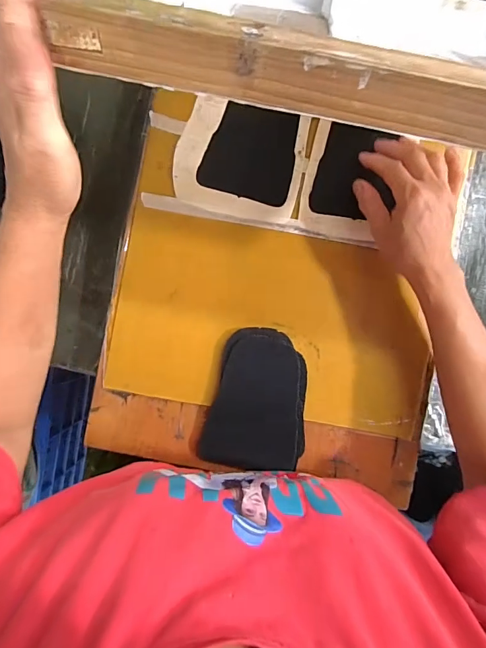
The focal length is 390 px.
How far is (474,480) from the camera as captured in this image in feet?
1.18

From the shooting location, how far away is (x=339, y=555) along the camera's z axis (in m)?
0.25

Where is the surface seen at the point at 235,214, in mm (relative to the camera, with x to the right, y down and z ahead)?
(-8, -118, 414)

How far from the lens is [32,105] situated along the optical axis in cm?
20.2

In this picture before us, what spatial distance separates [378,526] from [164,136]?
0.42 m

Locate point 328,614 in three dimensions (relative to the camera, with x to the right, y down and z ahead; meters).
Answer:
(0.049, 0.165, 0.219)

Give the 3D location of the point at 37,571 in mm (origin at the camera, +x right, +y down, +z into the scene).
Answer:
(-111, 134, 208)

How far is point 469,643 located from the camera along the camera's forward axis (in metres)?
0.22

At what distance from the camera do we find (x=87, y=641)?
0.18m

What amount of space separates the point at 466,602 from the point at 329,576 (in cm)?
9.0

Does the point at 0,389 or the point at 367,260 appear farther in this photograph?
the point at 367,260

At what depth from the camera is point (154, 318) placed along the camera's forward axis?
0.42m

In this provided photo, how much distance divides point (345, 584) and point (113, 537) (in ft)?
0.47

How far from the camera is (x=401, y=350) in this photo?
422 mm

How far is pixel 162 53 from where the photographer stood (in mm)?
201

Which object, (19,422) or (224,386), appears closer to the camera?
(19,422)

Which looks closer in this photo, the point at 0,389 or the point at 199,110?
the point at 0,389

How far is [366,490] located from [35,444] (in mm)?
528

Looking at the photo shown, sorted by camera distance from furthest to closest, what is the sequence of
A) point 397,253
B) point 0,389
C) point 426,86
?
1. point 397,253
2. point 0,389
3. point 426,86

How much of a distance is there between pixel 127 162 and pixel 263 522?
42.6cm

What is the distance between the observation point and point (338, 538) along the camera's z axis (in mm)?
258

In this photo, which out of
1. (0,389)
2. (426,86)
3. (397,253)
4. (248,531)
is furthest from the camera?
(397,253)

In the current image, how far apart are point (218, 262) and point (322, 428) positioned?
214 mm
